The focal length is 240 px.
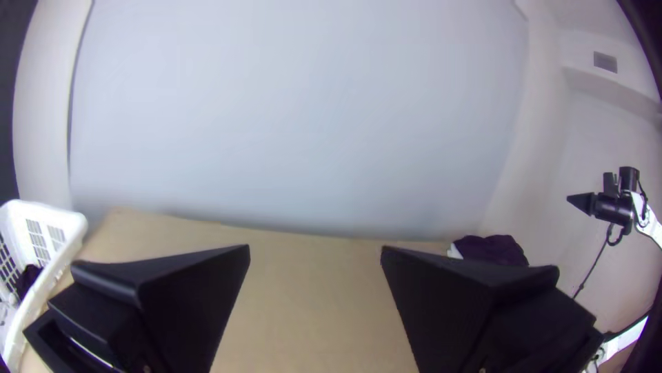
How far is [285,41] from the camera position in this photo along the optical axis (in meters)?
0.555

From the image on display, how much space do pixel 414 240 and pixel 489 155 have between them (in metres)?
0.528

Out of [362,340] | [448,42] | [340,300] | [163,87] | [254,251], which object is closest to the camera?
[362,340]

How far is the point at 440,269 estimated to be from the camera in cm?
6.2

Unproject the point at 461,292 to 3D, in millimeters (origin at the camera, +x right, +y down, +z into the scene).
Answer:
(40, 27, 51)

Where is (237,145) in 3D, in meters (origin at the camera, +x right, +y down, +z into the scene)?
(-0.217, -0.129, 0.643)

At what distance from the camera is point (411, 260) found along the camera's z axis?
79mm

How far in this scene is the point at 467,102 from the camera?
28.76 inches

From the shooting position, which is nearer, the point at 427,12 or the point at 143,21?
the point at 143,21

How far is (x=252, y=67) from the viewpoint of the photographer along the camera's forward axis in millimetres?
569

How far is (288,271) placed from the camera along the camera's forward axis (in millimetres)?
425

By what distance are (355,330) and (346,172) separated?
0.498 m

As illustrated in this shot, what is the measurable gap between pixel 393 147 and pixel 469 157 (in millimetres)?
397

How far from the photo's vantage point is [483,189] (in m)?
0.929

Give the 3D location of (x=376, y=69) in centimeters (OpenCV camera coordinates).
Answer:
(18.5, -36.2, 62.7)

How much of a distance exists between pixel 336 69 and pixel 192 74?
0.410 meters

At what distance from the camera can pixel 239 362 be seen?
0.745ft

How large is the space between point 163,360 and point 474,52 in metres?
1.075

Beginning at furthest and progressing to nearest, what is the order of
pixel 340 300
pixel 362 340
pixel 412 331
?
pixel 340 300, pixel 362 340, pixel 412 331

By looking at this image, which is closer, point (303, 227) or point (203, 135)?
point (203, 135)

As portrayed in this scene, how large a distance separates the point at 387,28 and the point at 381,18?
39mm

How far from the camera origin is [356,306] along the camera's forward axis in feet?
1.231

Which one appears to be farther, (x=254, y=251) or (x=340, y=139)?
(x=340, y=139)
